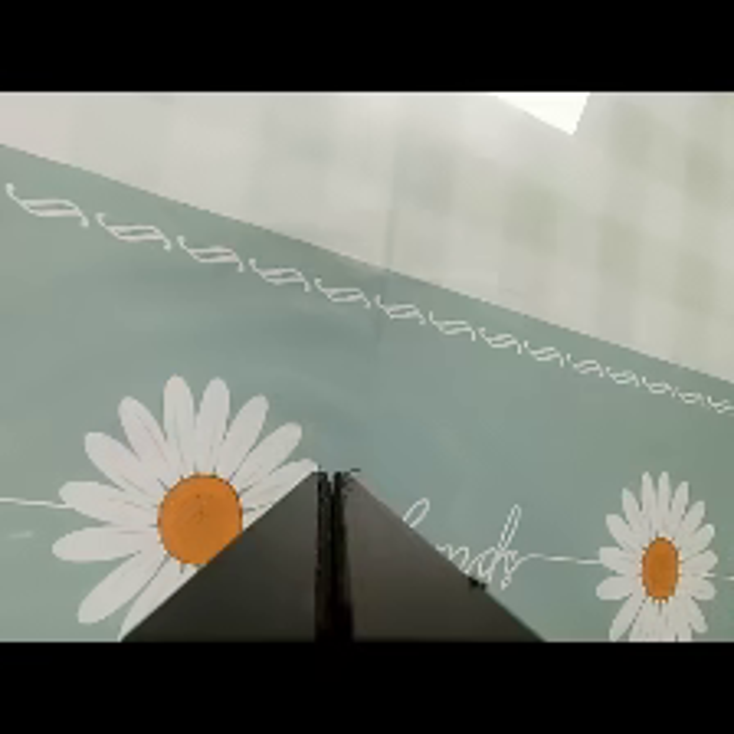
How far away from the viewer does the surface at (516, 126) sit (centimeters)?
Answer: The depth is 44.8 centimeters.
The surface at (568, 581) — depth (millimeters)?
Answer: The camera is 451 millimeters from the surface at (568, 581).
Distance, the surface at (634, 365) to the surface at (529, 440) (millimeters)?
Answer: Somewhere around 104 millimeters.
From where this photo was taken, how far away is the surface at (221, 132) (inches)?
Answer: Around 13.7 inches.
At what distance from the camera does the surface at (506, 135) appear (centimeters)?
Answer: Somewhere near 44.4 centimeters.
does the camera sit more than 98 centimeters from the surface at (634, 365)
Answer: No
